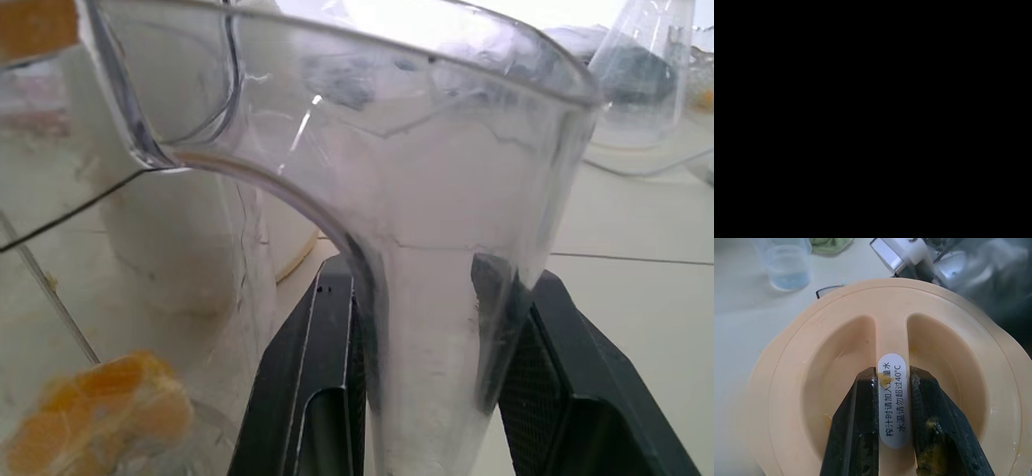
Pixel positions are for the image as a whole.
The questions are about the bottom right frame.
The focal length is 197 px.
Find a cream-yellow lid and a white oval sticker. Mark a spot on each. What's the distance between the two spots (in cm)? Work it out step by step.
Cream-yellow lid: at (788, 386), depth ≈ 9.2 cm
White oval sticker: at (893, 399), depth ≈ 7.9 cm
Offset in the image plane ≈ 4.8 cm
Depth offset = 9.2 - 7.9 = 1.3 cm
Straight-line distance = sqrt(offset in the image plane^2 + depth offset^2) = sqrt(4.8^2 + 1.3^2) = 5.0 cm
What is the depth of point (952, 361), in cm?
10.8
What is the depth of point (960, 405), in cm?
10.3
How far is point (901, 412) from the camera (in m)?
0.077
